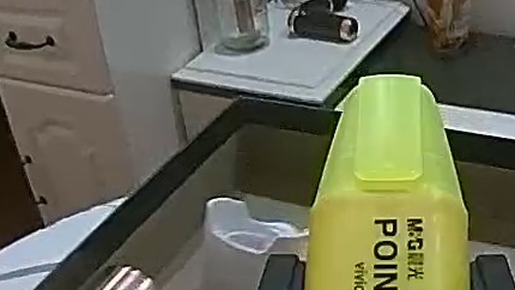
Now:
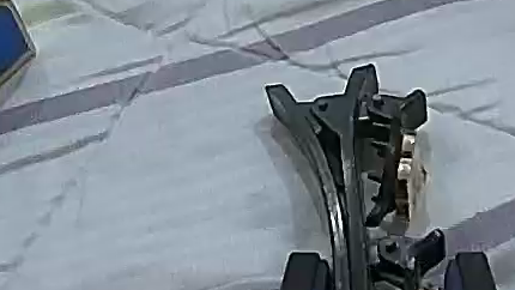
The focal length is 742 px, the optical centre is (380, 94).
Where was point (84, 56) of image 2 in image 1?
out of view
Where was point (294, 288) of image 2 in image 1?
on the gripper
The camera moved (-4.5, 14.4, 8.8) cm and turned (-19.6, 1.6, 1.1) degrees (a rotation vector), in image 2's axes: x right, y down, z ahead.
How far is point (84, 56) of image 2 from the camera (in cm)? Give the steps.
In image 1: out of view, so can't triangulate
Depth ≈ 16.2 cm
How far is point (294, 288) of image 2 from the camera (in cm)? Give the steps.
In image 1: it moves with the camera, so can't triangulate
Depth ≈ 10.6 cm
